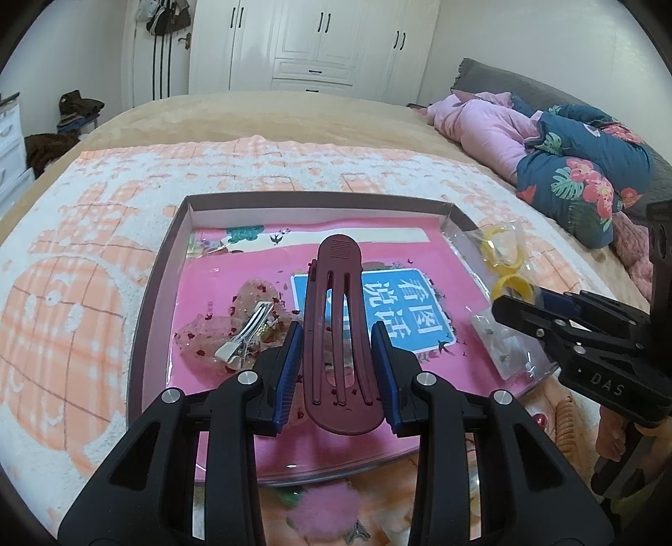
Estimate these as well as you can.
Taking depth into account, what's the distance between the spot at pixel (x=143, y=215) and the spot at pixel (x=173, y=146)? 0.248 metres
Please tell me whether the spot at pixel (x=173, y=146) or the spot at pixel (x=221, y=74) is farther from the camera. The spot at pixel (x=221, y=74)
the spot at pixel (x=341, y=299) vs the spot at pixel (x=420, y=392), which is further away The spot at pixel (x=341, y=299)
I'd like to know which is nearer the camera: the spot at pixel (x=332, y=461) or the spot at pixel (x=143, y=215). The spot at pixel (x=332, y=461)
